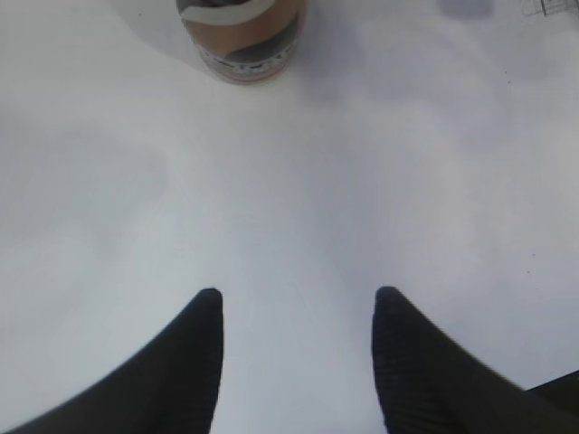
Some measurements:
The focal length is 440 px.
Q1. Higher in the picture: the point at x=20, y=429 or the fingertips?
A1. The fingertips.

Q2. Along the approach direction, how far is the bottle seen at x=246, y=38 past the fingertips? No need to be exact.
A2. 10 centimetres.

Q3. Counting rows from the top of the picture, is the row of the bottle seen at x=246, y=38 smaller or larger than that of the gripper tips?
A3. Smaller.

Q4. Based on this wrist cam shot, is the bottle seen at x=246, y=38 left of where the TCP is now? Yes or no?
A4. Yes.

